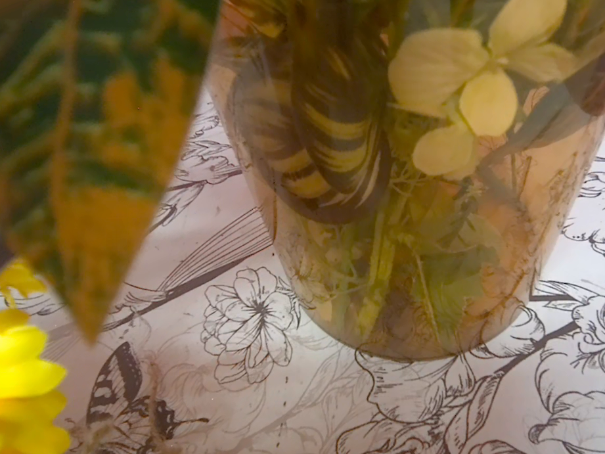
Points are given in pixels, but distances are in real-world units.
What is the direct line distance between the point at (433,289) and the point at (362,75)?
0.087 m
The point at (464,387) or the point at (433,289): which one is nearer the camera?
the point at (433,289)
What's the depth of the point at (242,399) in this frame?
0.208 m
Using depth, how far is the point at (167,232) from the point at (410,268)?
0.180 m
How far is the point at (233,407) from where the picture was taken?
0.206 m
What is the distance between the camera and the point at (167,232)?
0.286 m
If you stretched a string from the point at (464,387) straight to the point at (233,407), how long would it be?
0.105 m
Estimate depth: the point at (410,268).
0.150 m
